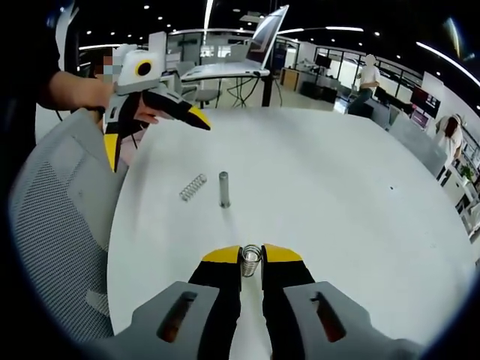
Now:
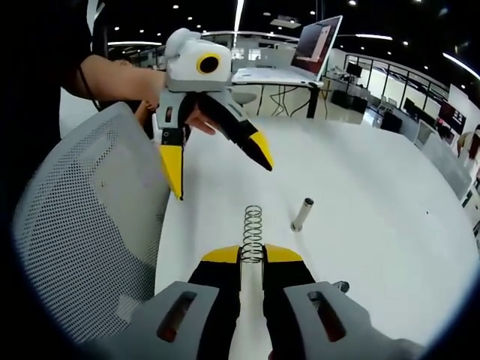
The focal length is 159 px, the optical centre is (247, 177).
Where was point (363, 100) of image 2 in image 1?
[333, 90]
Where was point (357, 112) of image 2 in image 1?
[327, 102]
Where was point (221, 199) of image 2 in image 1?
[162, 183]
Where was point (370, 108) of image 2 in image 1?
[341, 97]
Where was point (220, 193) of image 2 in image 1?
[161, 178]
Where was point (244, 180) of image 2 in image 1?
[184, 166]
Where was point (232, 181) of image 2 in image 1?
[173, 167]
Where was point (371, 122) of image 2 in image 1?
[342, 111]
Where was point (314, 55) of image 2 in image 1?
[262, 46]
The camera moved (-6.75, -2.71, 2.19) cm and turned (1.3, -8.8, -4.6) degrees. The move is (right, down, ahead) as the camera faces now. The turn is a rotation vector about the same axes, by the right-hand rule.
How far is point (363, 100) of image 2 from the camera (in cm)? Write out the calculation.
In image 1: (333, 90)
Lens distortion: too large to triangulate
Depth ≈ 336.7 cm
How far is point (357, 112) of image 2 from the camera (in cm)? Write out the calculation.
In image 1: (327, 102)
Lens distortion: too large to triangulate
Depth ≈ 363.5 cm
